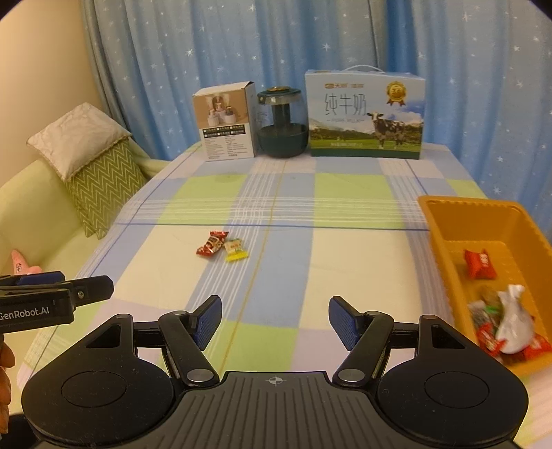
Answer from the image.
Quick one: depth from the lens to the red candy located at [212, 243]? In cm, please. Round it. The depth is 37 cm.
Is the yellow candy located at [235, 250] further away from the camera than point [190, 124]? No
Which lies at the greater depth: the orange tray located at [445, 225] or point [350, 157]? My answer is point [350, 157].
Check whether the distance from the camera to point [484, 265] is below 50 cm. Yes
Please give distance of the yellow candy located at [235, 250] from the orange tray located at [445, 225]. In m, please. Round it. I'd say 0.31 m.
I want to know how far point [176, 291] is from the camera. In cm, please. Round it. 33 cm.
